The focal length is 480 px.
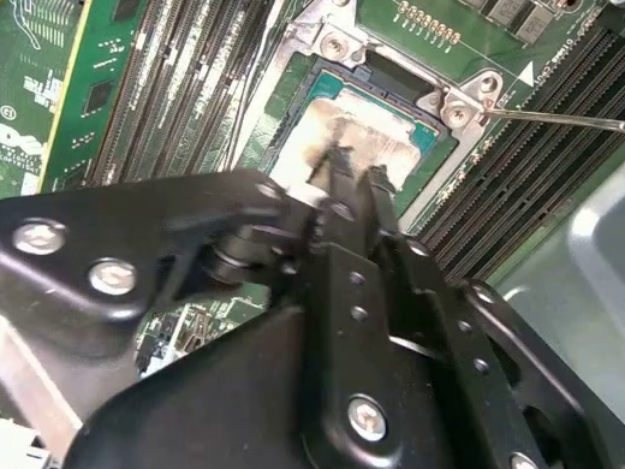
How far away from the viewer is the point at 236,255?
4.17 inches

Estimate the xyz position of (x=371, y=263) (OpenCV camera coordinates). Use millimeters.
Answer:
(13, 6, 101)

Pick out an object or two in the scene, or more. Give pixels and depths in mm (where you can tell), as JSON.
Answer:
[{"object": "cpu", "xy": [374, 138], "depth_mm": 157}, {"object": "thin locking lever", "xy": [584, 122]}]

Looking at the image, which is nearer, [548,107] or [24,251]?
[24,251]

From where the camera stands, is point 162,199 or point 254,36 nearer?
point 162,199

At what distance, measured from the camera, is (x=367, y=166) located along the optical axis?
0.164 meters

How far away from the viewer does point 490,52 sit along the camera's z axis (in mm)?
147

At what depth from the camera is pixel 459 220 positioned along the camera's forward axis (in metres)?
0.185

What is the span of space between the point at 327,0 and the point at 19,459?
25.4cm

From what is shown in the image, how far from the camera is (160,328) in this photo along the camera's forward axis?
0.227m

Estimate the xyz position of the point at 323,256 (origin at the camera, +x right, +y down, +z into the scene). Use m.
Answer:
(0.002, 0.004, 0.096)

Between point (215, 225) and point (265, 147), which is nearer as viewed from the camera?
point (215, 225)

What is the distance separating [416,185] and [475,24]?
59 mm

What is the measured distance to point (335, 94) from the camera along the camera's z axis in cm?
15.1

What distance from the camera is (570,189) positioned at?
0.176 metres

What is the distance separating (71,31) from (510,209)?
164 mm

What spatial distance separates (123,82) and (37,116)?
0.123ft

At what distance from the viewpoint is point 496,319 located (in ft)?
0.364
